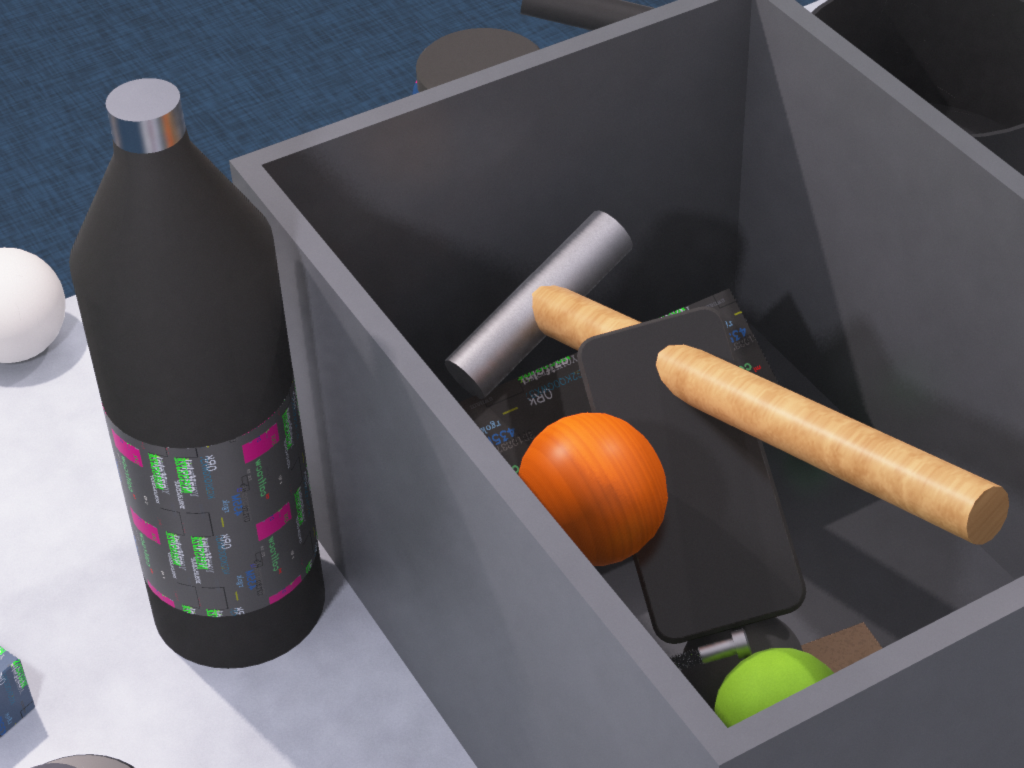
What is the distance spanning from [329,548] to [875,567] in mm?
281

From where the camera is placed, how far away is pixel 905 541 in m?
1.03

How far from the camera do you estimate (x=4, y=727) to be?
0.95m

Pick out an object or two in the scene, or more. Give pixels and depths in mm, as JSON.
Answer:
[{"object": "bottle", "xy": [198, 390], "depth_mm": 855}, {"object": "hammer", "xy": [722, 390], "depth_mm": 874}]

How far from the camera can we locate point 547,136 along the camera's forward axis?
39.50 inches

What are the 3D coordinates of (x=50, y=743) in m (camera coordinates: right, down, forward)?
(-0.222, 0.173, 0.953)

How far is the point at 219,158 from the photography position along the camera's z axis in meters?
2.38

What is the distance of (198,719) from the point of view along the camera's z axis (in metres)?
0.96

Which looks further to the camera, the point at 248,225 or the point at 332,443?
the point at 332,443

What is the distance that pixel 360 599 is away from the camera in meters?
1.01

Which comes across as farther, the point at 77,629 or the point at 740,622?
the point at 77,629

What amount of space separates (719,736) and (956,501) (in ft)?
0.53

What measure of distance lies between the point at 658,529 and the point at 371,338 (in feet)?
0.53

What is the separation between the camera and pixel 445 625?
0.89 metres

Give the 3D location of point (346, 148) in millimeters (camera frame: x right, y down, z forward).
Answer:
(-78, -112, 940)

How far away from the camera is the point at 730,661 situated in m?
0.88

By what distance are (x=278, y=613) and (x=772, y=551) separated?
248mm

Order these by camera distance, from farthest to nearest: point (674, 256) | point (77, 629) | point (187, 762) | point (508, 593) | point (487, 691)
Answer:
point (674, 256)
point (77, 629)
point (187, 762)
point (487, 691)
point (508, 593)
